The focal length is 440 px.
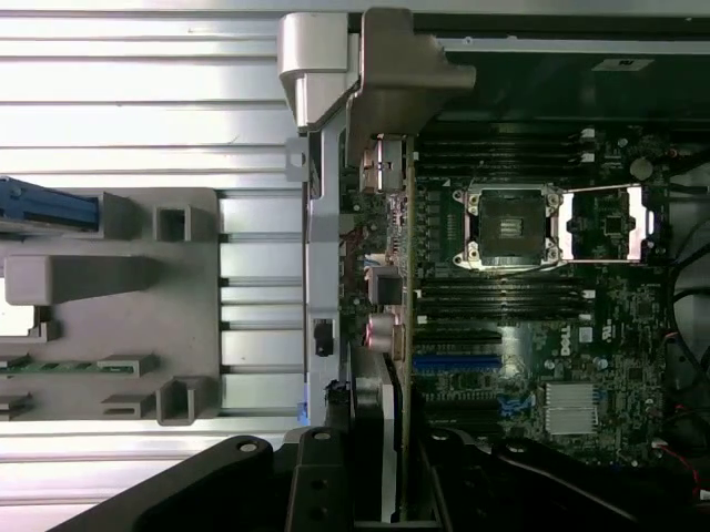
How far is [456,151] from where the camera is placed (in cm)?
37.2

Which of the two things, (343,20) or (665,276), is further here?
(665,276)

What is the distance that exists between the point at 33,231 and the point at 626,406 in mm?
523

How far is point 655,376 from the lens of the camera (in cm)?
38.4

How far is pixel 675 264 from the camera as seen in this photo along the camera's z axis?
375 mm

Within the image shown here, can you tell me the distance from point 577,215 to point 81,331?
1.471 ft

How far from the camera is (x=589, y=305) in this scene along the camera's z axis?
375mm

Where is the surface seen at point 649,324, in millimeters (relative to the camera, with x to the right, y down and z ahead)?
(261, 47, 382)

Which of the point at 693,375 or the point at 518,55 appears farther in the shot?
the point at 693,375

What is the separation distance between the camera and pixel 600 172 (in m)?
0.377

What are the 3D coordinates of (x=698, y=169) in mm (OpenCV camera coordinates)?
(315, -94, 396)

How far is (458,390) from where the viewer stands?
381 millimetres

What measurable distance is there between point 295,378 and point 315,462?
31.1 cm

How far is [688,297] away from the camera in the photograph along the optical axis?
0.394 metres

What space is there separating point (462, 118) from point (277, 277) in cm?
21.1

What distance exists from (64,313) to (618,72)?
1.529ft

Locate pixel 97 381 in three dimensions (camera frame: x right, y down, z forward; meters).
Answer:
(-0.229, 0.099, 0.386)

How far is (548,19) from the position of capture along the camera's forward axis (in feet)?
0.739

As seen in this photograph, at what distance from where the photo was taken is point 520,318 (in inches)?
14.86

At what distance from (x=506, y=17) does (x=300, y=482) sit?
9.47 inches
